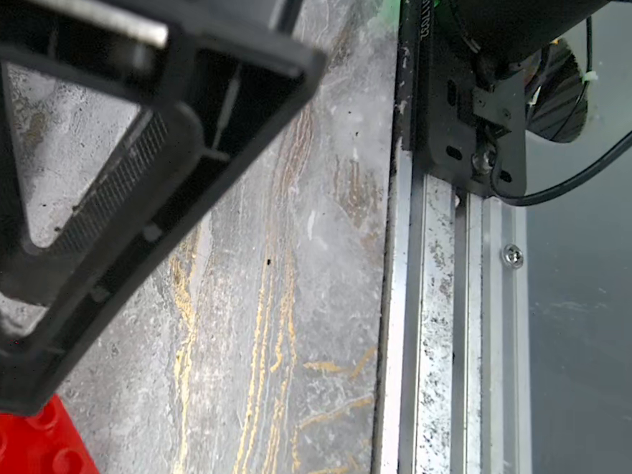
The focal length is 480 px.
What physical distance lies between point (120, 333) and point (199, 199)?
0.111m

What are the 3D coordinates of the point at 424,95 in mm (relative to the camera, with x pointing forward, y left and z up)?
(300, -53, 71)

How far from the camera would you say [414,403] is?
0.244 metres

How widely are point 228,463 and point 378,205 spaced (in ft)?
0.470

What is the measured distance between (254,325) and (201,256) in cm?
3.6

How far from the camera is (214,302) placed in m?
0.198

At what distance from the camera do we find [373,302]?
247 mm

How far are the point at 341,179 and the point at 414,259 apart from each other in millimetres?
54

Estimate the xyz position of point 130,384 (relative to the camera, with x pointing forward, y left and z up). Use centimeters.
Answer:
(16.8, 6.9, -5.2)

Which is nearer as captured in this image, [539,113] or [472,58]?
[472,58]

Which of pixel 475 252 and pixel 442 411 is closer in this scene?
pixel 442 411

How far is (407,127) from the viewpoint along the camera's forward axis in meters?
0.295

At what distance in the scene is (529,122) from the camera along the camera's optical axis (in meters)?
0.345

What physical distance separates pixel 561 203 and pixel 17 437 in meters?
0.331

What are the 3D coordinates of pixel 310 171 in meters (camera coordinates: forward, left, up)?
(0.248, 0.005, 0.029)

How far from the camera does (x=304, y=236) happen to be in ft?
0.770

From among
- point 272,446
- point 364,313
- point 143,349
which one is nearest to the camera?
point 143,349

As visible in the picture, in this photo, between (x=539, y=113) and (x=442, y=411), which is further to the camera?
(x=539, y=113)

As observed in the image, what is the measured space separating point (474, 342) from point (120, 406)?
18.7 centimetres

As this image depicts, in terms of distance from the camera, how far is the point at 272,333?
0.690ft

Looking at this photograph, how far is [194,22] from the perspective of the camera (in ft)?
0.203

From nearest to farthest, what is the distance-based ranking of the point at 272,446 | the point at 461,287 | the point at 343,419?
the point at 272,446 → the point at 343,419 → the point at 461,287

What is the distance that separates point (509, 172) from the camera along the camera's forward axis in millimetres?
316
